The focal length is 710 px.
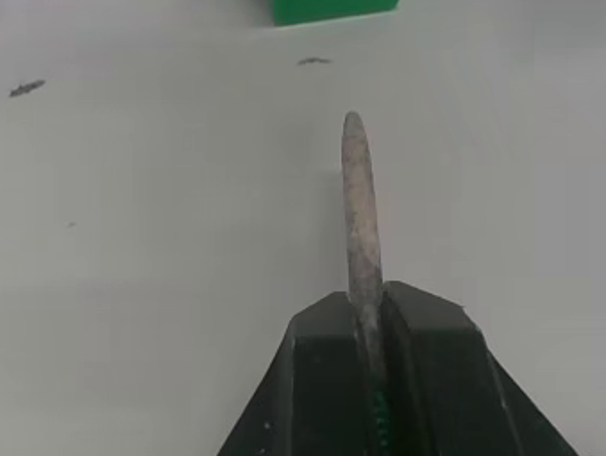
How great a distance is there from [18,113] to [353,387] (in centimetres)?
11.3

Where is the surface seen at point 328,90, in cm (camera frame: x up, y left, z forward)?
(2.9, -0.5, 14.8)

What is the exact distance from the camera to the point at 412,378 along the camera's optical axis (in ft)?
0.238

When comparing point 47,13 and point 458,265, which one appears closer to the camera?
point 458,265

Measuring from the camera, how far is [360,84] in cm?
14.9

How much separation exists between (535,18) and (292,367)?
0.380 feet

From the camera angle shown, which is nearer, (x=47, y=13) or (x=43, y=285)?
(x=43, y=285)

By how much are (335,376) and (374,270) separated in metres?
0.031

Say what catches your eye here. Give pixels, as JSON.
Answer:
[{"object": "lace", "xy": [356, 206]}]

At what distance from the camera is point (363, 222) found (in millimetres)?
107

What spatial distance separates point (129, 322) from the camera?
0.398 feet

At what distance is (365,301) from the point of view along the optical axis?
95 millimetres

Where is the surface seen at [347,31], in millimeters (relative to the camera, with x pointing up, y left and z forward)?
(43, -10, 157)

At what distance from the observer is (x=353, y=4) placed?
0.155m

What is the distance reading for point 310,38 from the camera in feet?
0.511

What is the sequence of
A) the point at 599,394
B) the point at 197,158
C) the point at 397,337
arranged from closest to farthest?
the point at 397,337 → the point at 599,394 → the point at 197,158

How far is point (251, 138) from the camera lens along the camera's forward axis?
142 mm

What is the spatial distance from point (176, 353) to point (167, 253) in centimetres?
2.0
